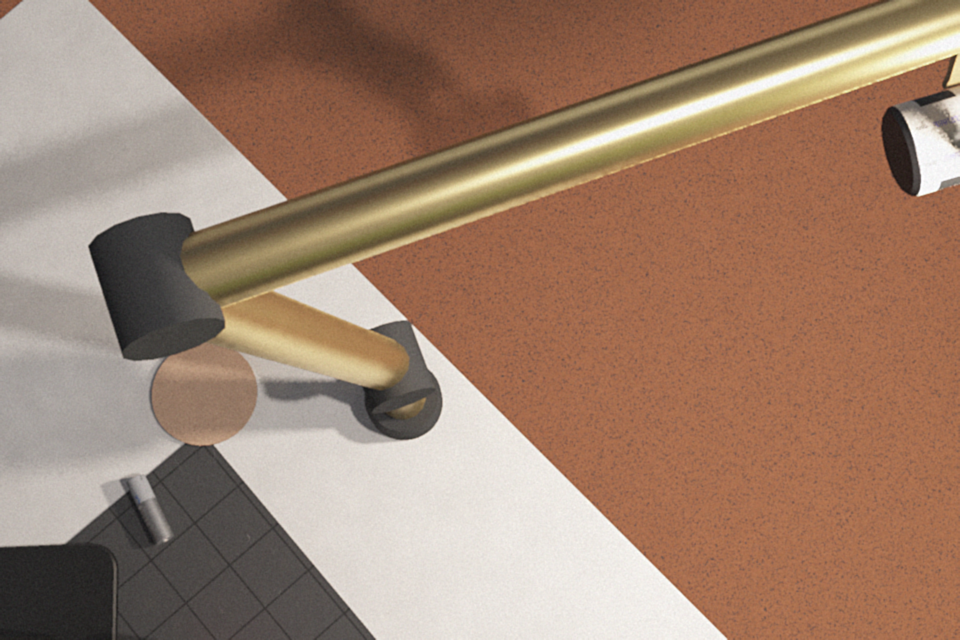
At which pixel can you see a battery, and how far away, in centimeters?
(150, 509), 120.1 centimeters

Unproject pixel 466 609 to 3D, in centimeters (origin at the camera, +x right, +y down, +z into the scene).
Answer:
(-1.2, 26.7, 119.8)

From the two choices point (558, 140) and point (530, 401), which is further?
point (530, 401)

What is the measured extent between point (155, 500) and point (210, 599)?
105 millimetres

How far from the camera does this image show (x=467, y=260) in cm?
218.9

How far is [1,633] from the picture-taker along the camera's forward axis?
118.5cm

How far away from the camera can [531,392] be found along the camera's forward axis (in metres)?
2.136

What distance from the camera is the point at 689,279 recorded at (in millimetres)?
2178

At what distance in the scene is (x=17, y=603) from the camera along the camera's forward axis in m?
1.191

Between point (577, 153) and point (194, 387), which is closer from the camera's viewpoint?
point (577, 153)

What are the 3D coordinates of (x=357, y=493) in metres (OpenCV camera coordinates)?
(-0.115, 0.163, 1.223)

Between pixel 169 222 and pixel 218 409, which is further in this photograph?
pixel 218 409

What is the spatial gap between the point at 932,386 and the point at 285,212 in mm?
1696

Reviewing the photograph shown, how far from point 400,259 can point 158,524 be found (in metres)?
1.046

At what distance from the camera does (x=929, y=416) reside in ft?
6.962

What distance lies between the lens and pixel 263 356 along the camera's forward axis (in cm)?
80.6

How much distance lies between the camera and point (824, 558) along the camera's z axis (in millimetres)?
2071

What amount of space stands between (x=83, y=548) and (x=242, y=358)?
0.747ft
